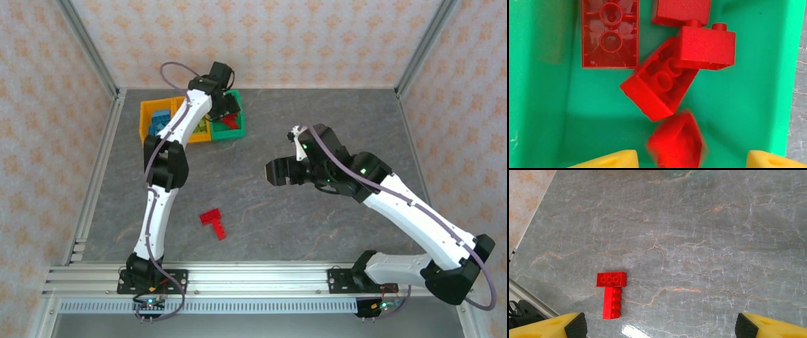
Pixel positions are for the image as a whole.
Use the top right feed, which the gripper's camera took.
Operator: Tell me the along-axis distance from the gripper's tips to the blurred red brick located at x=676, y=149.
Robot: 1.1 inches in the pointing direction.
